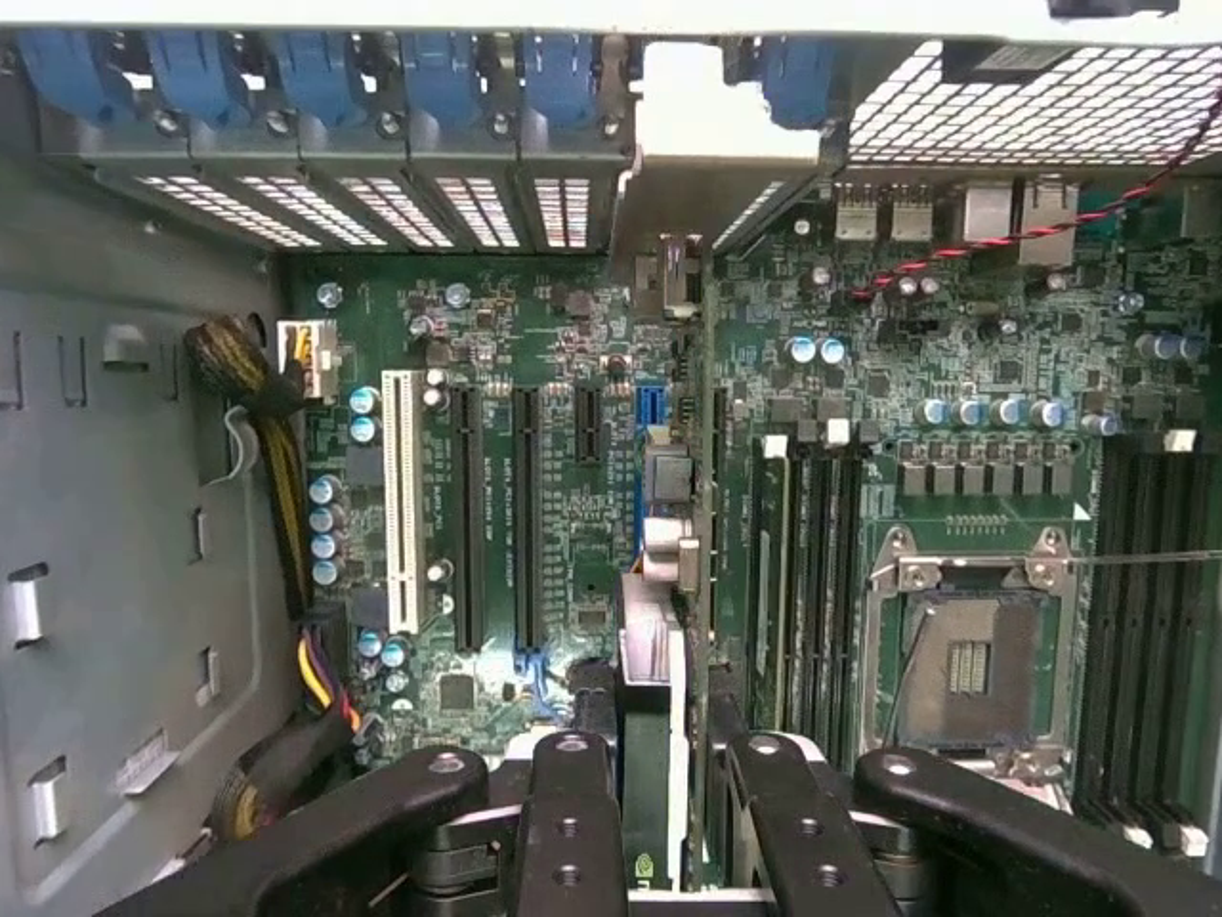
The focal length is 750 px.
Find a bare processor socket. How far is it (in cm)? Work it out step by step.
Location: (974, 658)
Opposite edges: (973, 748), (981, 597)
Size in pixels = sqrt((981 - 973)^2 + (748 - 597)^2) = 151 px
Physical size ≈ 5.6 cm
Distance from the camera = focal length * physical size / size in pixels = 750 * 5.6 / 151 = 27.8 cm
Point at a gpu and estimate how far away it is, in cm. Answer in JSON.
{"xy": [653, 629], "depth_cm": 13.8}
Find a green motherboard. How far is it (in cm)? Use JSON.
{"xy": [575, 363], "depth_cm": 25.2}
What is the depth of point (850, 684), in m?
0.27
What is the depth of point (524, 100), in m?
0.14
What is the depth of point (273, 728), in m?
0.24
